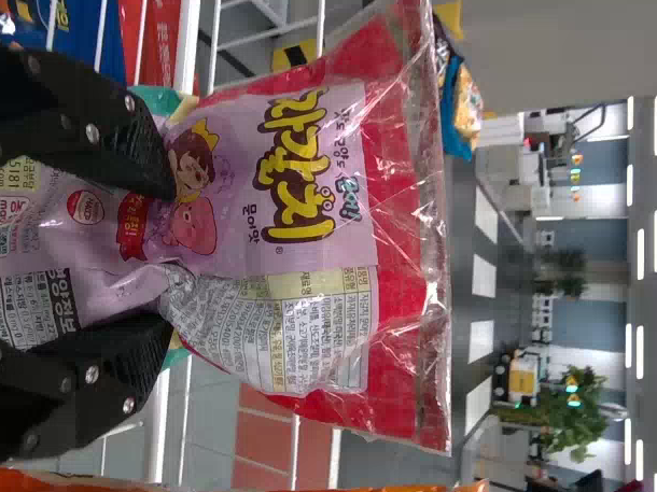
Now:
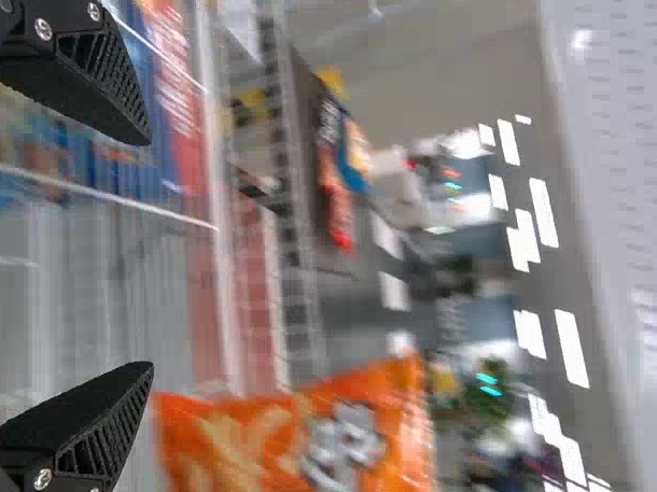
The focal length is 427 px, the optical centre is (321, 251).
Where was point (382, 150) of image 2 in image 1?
[500, 115]
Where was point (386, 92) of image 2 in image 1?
[517, 39]
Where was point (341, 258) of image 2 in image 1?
hidden
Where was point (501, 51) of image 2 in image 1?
out of view
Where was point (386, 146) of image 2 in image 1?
[504, 112]
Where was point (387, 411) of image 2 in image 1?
out of view
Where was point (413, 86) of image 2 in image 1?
[554, 33]
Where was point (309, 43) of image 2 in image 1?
out of view
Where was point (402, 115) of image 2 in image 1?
[532, 73]
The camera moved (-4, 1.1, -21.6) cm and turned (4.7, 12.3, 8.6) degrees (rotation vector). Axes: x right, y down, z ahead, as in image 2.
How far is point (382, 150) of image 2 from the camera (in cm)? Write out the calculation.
Match in image 1: (500, 115)
Lens distortion: small
Without the rotation = (500, 115) rotated by (-4.7, -12.3, -8.6) degrees = (380, 143)
Disparity in y = 143 - 150 = -7 px, too small to triangulate
Estimated depth ≈ 247.0 cm
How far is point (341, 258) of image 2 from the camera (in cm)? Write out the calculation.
Match in image 1: hidden, so can't triangulate
Estimated depth ≈ 149.2 cm
